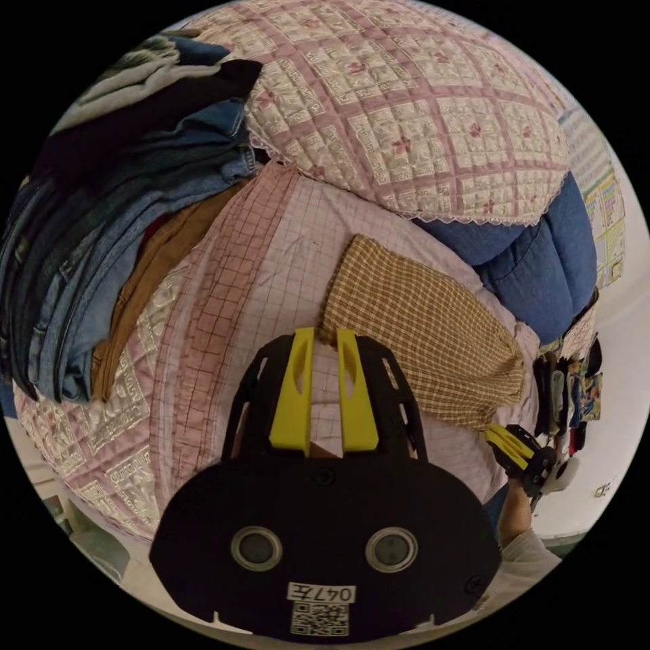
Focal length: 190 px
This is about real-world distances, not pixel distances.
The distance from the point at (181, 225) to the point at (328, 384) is 40.2 cm.
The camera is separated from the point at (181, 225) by 26.6 cm.
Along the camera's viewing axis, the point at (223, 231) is 29.9 cm out.
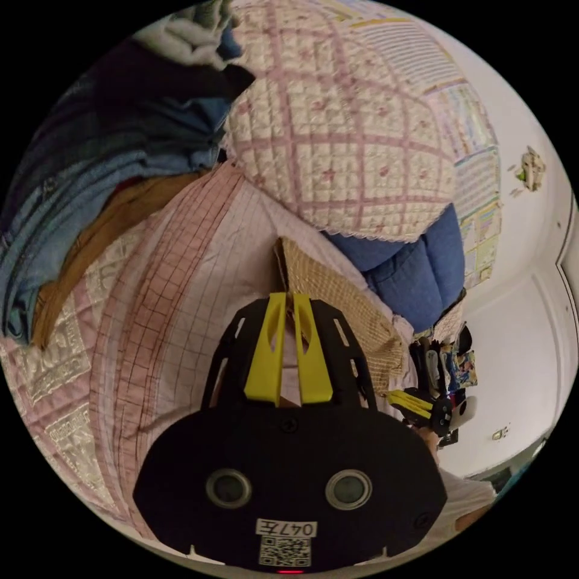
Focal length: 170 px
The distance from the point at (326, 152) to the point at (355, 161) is 10.4 cm.
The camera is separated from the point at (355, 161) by 43.4 cm.
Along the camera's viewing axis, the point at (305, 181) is 48.2 cm out.
